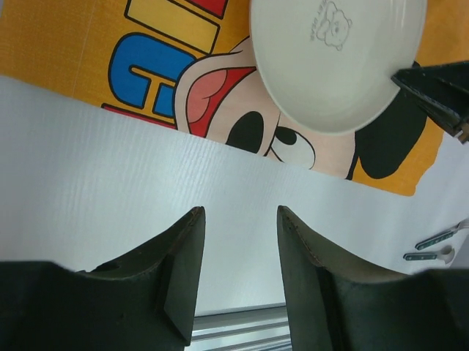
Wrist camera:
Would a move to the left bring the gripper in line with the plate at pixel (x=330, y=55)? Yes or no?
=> no
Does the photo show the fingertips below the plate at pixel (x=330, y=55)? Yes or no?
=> yes
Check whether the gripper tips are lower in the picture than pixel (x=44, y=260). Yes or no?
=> no
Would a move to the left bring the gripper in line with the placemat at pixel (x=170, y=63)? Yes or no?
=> yes
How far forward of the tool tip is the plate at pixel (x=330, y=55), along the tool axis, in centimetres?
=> 19.9 cm
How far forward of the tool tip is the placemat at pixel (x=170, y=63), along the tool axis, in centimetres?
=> 14.5 cm
